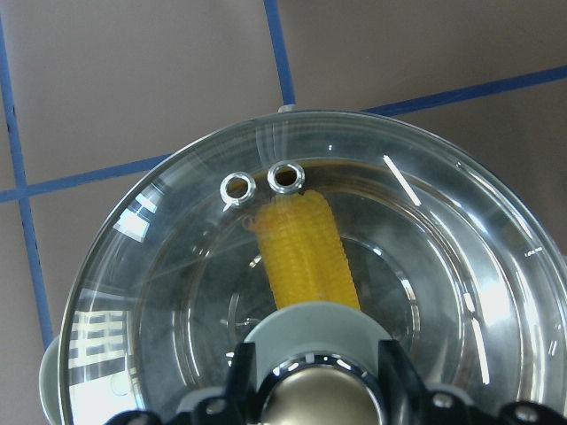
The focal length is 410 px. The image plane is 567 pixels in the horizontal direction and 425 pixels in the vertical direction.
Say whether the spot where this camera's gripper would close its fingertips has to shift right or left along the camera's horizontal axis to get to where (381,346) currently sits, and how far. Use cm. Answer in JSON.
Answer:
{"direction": "right", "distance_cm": 2.3}

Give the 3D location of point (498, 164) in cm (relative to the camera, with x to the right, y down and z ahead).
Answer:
(16.7, -3.6, 32.6)

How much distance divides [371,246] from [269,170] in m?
0.094

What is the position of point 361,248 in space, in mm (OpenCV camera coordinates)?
(51, 27, 287)

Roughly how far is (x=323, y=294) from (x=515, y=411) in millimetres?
139

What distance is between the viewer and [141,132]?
34.9cm

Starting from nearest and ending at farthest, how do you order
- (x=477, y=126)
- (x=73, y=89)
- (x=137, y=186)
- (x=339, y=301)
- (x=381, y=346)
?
(x=381, y=346) → (x=137, y=186) → (x=339, y=301) → (x=477, y=126) → (x=73, y=89)

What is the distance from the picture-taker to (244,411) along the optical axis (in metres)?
0.117

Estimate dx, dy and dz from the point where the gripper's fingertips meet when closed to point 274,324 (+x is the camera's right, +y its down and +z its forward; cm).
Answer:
(-1.7, -1.3, 0.6)

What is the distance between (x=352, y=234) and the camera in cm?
28.2

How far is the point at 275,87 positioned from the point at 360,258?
16.0 cm

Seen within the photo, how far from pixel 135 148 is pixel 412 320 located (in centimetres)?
26.0

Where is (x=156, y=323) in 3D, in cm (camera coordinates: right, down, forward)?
(-8.0, 6.9, 24.7)

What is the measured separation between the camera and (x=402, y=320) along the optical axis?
0.942 ft

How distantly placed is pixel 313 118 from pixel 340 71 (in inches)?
5.38

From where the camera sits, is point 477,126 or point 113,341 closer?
point 113,341

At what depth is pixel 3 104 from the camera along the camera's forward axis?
36.0cm

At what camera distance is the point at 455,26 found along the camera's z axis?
333 mm

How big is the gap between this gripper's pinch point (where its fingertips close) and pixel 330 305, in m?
0.025

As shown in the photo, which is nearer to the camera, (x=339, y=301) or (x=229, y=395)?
(x=229, y=395)

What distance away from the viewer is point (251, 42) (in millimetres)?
345

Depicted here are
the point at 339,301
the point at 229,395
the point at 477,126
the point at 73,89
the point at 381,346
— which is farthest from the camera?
the point at 73,89

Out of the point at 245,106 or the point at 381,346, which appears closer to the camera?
the point at 381,346

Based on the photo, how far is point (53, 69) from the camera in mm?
358

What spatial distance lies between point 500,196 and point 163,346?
20.7cm

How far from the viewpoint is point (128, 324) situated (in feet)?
0.757

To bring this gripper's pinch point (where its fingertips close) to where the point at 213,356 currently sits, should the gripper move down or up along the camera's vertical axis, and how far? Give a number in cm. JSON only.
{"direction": "down", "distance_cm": 4.0}
